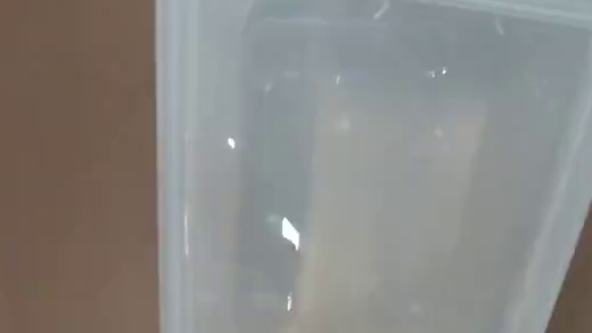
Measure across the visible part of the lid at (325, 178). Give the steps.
True size ≈ 22.6 cm
Opposite edges: (159, 167), (589, 198)
Apparent size = √((589 - 159)² + (198 - 167)²) = 431 px
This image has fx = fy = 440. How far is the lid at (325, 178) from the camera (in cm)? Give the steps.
Distance from the camera = focal length · true size / apparent size = 440 · 22.6 / 431 = 23.1 cm
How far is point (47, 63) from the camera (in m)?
0.264
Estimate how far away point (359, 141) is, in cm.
25.9
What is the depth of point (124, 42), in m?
0.258
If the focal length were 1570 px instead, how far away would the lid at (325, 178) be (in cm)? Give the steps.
Distance from the camera = focal length · true size / apparent size = 1570 · 22.6 / 431 = 82.3 cm
